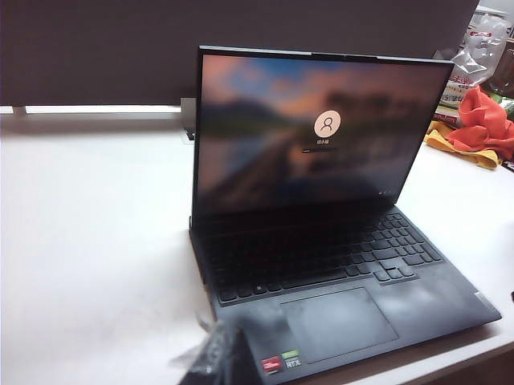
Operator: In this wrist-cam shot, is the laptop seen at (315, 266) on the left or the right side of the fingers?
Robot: Right
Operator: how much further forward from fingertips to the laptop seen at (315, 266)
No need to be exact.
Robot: 32 centimetres
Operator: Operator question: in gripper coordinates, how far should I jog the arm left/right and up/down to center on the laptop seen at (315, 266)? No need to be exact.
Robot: 8 centimetres to the right / 24 centimetres down
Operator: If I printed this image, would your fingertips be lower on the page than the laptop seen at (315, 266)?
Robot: Yes
